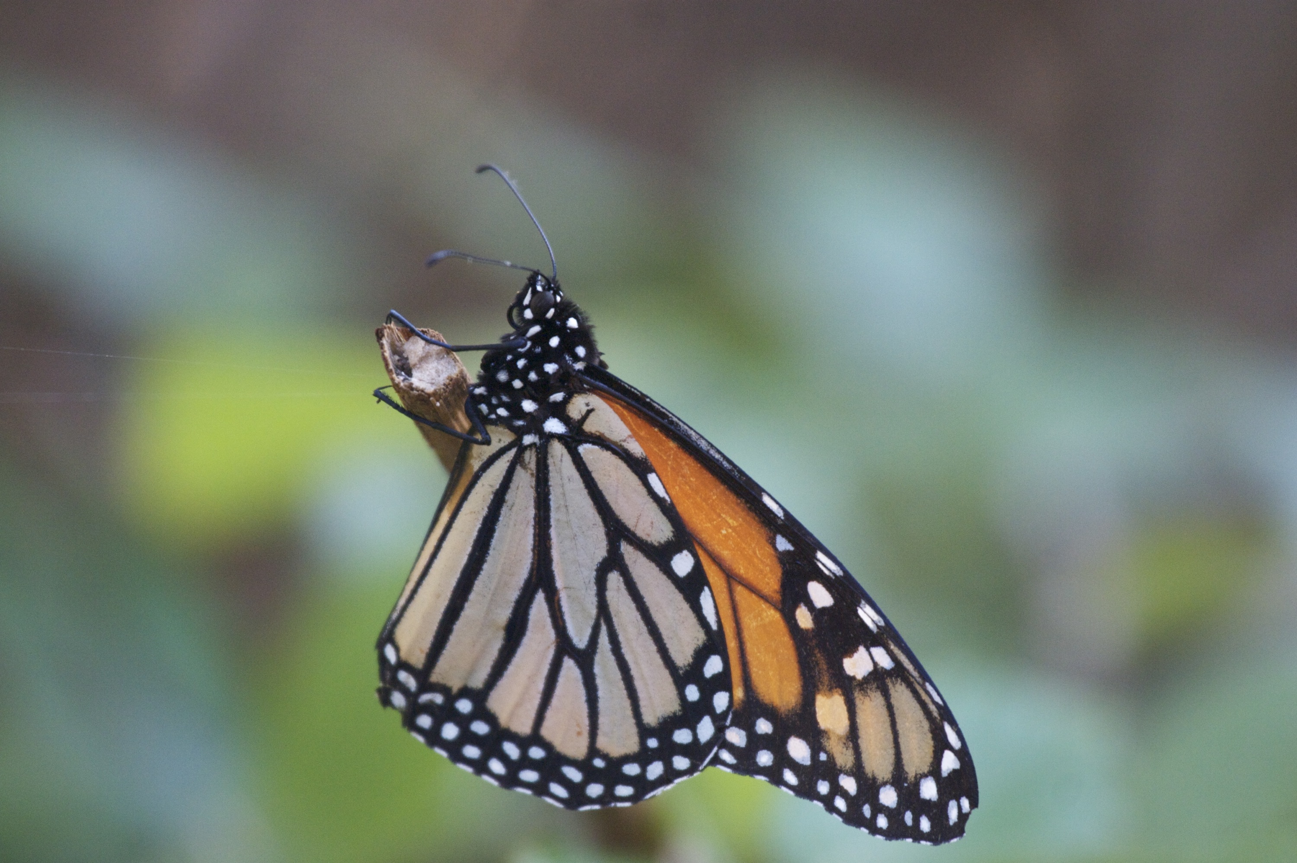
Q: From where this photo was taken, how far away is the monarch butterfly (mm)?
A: Estimated at 92 millimetres.
